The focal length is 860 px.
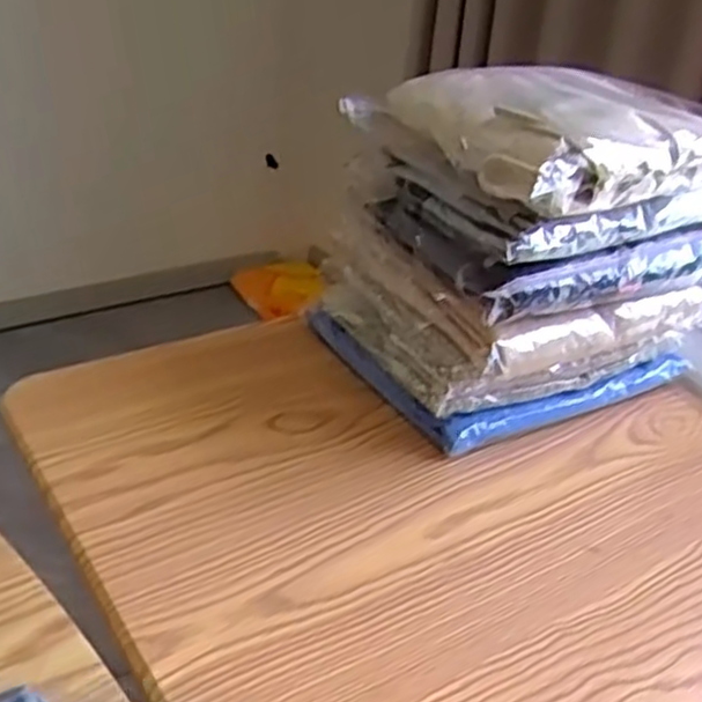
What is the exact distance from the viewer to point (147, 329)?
7.668 ft

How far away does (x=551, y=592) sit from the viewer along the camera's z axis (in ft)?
1.894

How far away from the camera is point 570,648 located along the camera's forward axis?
541 mm

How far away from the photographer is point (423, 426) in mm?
701

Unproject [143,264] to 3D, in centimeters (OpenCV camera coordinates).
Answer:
(-59.6, -25.0, 250.6)

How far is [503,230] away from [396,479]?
0.669 ft

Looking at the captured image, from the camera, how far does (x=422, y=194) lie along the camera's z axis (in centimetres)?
66.7

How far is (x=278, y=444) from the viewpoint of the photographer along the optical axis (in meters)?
0.689

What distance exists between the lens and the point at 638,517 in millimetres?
655

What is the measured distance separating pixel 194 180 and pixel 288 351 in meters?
1.842

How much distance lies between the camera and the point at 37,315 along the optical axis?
2.237 m

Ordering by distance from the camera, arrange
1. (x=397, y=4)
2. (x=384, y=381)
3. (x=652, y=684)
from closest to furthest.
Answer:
(x=652, y=684), (x=384, y=381), (x=397, y=4)

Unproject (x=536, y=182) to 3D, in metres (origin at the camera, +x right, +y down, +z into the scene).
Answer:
(0.118, -0.107, 0.546)

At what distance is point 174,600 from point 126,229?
209.1 cm

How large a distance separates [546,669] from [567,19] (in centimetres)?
122.2

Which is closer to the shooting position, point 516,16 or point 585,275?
point 585,275

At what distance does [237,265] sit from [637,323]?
72.80 inches

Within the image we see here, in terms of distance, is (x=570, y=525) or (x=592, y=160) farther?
(x=570, y=525)

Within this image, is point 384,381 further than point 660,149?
Yes

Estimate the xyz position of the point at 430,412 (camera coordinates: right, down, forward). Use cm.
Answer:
(6.4, 4.9, 68.9)

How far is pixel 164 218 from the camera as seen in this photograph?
253.3cm

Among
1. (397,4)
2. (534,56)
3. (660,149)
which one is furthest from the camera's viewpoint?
(397,4)

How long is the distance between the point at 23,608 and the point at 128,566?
0.219ft
